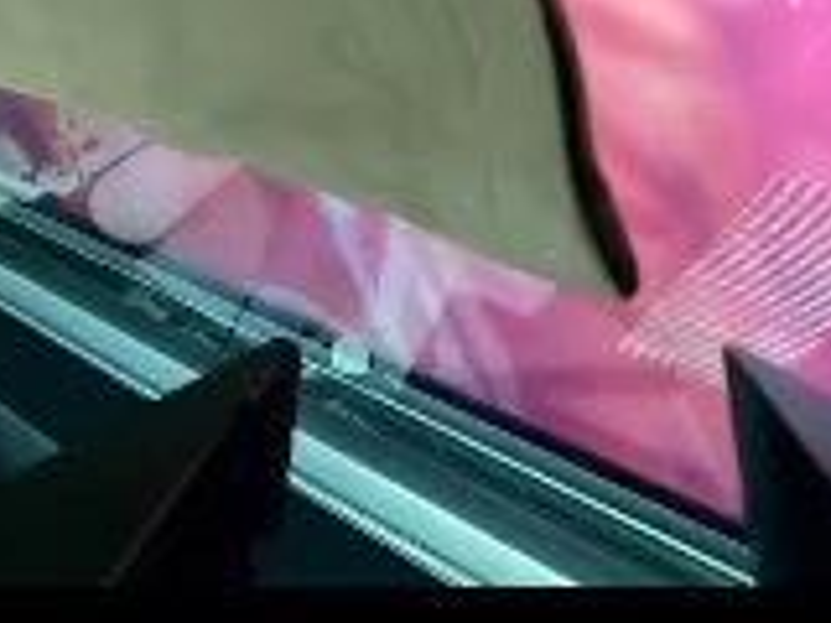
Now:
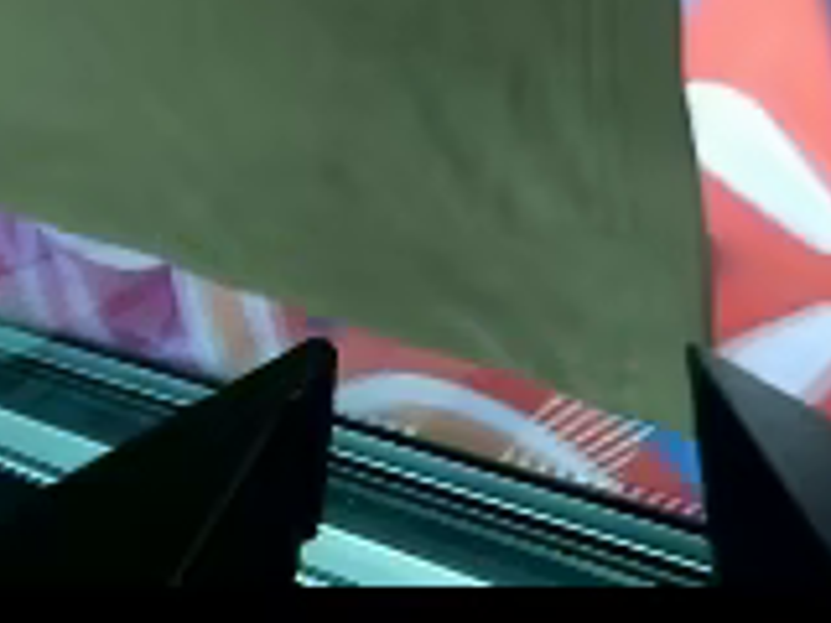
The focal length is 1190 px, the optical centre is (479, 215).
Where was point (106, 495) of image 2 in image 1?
on the gripper
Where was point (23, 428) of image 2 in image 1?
[83, 322]
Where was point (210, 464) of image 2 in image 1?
on the gripper
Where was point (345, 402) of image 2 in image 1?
[348, 328]
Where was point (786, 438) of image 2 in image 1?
on the gripper
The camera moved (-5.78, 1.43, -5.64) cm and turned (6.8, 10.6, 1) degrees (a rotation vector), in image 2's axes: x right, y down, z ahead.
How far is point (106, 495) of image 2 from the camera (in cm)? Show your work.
Match in image 1: it moves with the camera, so can't triangulate
Depth ~ 11.4 cm
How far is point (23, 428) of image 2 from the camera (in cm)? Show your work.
Match in image 1: (83, 322)
Lens distortion: small
Corrected for the turn = (83, 322) rotated by (-6.8, -10.6, -1) degrees = (-188, 492)
Shift in x = -188 - 23 = -211 px
Pixels from centre = -188 - 479 = -667 px
Depth = (focal length * move right - pixels from centre * move ahead) / shift = (1190 * (-5.78) - (-667) * (-5.64)) / (-211) = (-6878.2 - 3761.88) / (-211) = -10640.08 / (-211) = 50.4 cm
